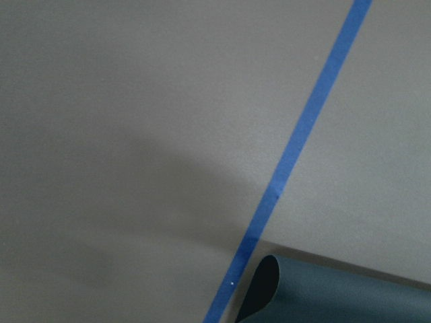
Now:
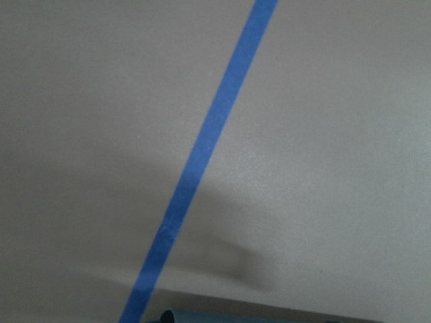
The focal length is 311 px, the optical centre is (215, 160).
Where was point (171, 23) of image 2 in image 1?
[289, 16]
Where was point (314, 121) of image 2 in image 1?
[400, 100]
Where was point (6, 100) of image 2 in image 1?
[166, 77]
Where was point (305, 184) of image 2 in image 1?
[389, 156]
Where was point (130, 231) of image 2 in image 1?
[245, 187]
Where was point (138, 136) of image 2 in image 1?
[257, 109]
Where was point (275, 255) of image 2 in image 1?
[359, 218]
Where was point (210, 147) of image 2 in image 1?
[312, 120]
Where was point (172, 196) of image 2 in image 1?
[279, 160]
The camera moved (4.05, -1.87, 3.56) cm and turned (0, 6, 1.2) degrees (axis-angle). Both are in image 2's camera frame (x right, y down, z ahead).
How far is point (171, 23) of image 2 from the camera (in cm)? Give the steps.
Match in image 1: (289, 16)
Lens distortion: small
With the camera's turn undone = (289, 16) rotated by (0, -6, -1.2) degrees = (252, 18)
Shift in x = 252 - 171 = 81 px
Pixels from centre = 252 - 215 = 37 px
Depth = (focal length · move right - pixels from centre · move ahead) / shift = (311 · 4.05 - 37 · 3.56) / 81 = (1259.55 - 131.72) / 81 = 1127.83 / 81 = 13.9 cm
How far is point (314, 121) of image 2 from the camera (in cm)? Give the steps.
Match in image 1: (400, 100)
Lens distortion: small
With the camera's turn undone = (400, 100) rotated by (0, -6, -1.2) degrees = (357, 100)
Shift in x = 357 - 314 = 43 px
Pixels from centre = 357 - 215 = 142 px
Depth = (focal length · move right - pixels from centre · move ahead) / shift = (311 · 4.05 - 142 · 3.56) / 43 = (1259.55 - 505.52) / 43 = 754.03 / 43 = 17.5 cm
